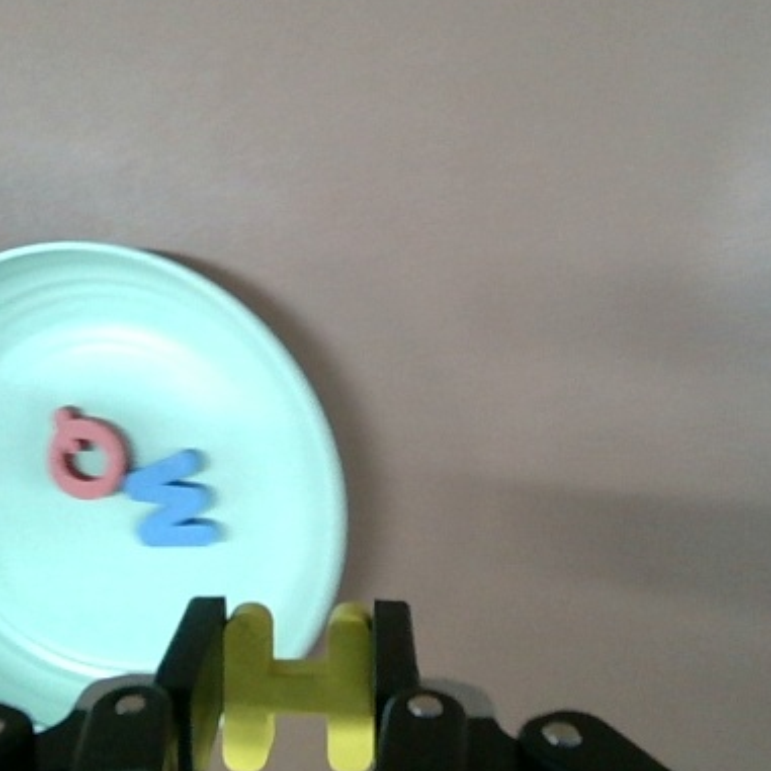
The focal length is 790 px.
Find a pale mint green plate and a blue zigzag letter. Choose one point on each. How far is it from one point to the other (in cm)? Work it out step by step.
Pale mint green plate: pixel (27, 589), depth ≈ 32.9 cm
Blue zigzag letter: pixel (170, 525), depth ≈ 31.1 cm
Difference across the image ≈ 7.2 cm
Depth difference = 32.9 - 31.1 = 1.8 cm
Total distance = √(difference across the image² + depth difference²) = √(7.2² + 1.8²) = 7.4 cm
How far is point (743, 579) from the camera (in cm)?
29.3
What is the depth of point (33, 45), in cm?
30.3
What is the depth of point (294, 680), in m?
0.146
